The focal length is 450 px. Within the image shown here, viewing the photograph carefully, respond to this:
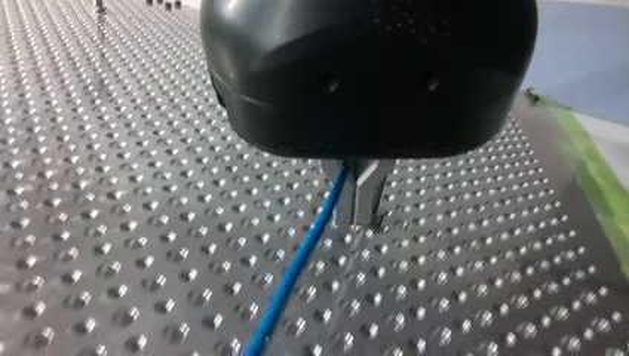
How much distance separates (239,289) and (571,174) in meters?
0.327

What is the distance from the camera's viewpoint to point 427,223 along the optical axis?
27.2 cm

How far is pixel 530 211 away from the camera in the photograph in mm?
314

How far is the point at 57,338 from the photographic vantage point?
154 mm

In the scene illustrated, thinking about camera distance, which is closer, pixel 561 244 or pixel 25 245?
pixel 25 245

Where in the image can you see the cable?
(297, 270)

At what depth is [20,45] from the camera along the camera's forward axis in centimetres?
40.1

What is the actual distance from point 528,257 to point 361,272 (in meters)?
0.109

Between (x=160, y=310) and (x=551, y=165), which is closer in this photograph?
(x=160, y=310)

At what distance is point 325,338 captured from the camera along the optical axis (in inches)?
7.02

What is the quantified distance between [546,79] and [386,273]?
57.0cm

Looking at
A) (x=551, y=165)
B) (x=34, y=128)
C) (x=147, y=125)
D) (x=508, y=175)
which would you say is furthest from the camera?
(x=551, y=165)

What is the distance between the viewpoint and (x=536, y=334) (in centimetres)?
20.5

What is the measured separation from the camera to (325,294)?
0.655ft

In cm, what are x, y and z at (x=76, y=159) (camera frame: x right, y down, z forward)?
(-13.8, -1.9, 25.8)

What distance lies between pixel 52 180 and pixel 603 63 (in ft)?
2.509

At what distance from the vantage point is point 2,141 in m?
0.257

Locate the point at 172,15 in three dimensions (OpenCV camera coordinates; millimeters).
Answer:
(-199, -240, 615)
